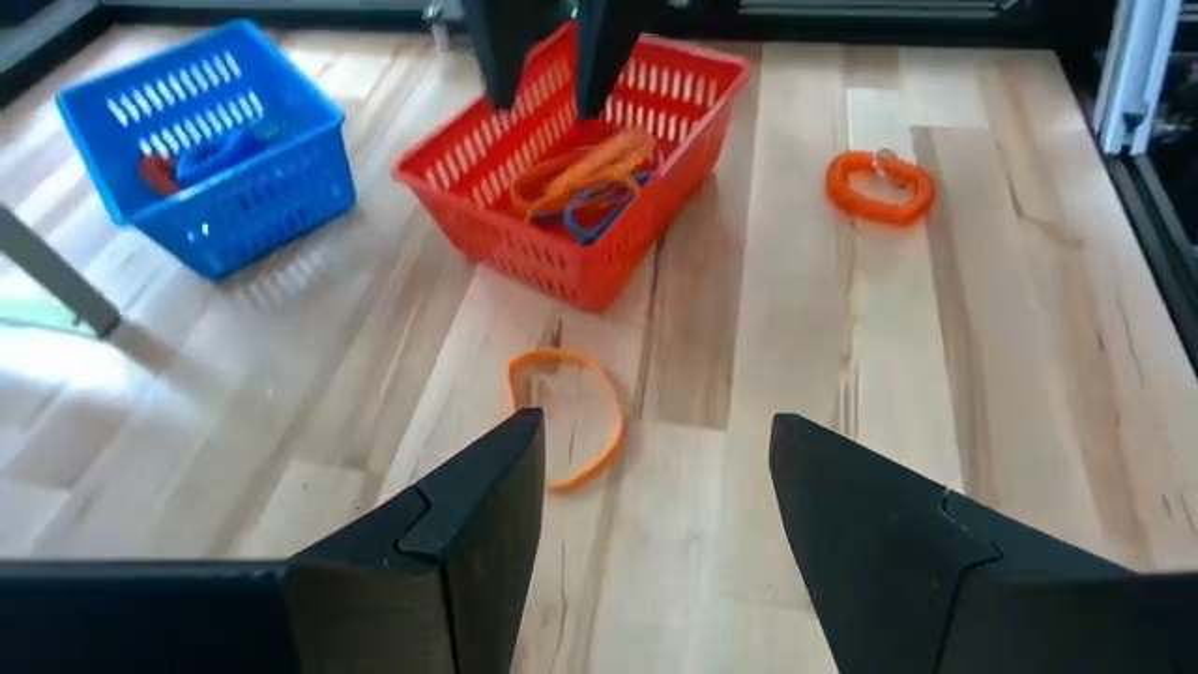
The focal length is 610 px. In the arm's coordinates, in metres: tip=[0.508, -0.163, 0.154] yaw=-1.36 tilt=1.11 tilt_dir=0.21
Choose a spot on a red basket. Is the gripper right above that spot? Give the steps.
Red basket: at (680, 83)
Going straight down, the gripper lands at: (635, 657)
Gap right in the image ≈ 0.030 m
Gap up in the image ≈ 0.263 m
Image right, in the arm's axes = (cos(yaw), sin(yaw)) = (cos(-1.36), sin(-1.36)) = (0.209, -0.978)
Image up, in the arm's axes = (-sin(yaw), cos(yaw)) = (0.978, 0.209)
Move = gap right × image right + gap up × image up = 0.030 × (0.209, -0.978) + 0.263 × (0.978, 0.209) = (0.263, 0.026) m
Goal = tip + move = (0.508, -0.163) + (0.263, 0.026) = (0.771, -0.137) m
Length of the move = √(0.263² + 0.026²) = 0.264 m
Lined up (within 0.02 m)? 0.264 ≥ 0.02, so no
